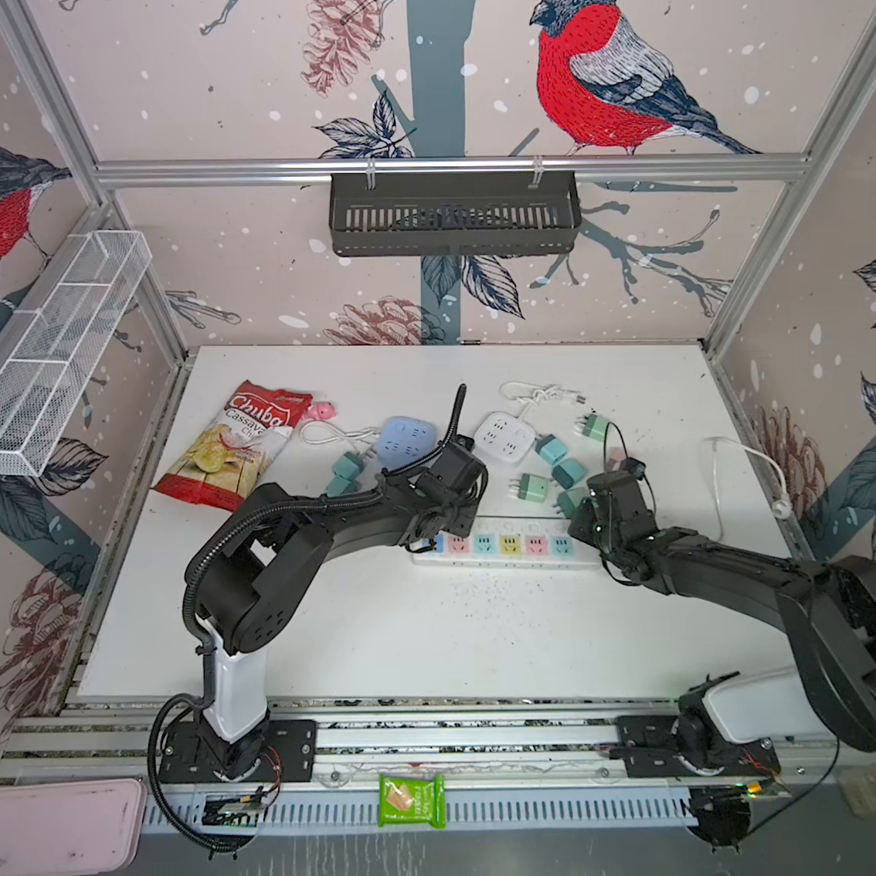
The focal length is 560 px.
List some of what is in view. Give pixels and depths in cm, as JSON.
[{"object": "pink pig toy", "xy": [321, 411], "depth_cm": 110.2}, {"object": "green snack packet", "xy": [400, 800], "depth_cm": 70.2}, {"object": "aluminium base rail", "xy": [564, 764], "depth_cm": 74.1}, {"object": "white square socket cable", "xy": [531, 394], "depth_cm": 112.9}]
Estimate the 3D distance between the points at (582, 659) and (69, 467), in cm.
86.1
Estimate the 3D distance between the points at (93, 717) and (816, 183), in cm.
141.2
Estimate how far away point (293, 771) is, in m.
0.731
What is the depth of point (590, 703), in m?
0.809
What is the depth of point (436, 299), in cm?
119.7
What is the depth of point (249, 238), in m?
1.073
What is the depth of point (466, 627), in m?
0.861
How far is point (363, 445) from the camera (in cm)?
105.8
